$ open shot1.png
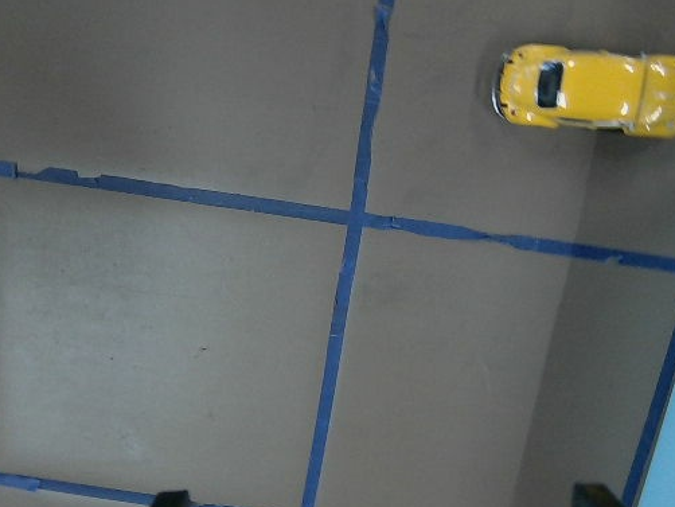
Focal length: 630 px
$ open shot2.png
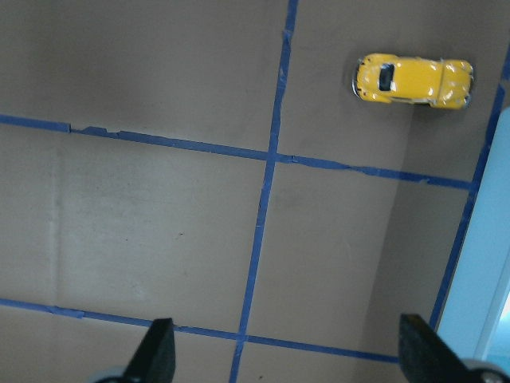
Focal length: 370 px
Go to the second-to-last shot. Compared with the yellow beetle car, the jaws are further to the left in the image.
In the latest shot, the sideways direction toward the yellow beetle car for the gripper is right.
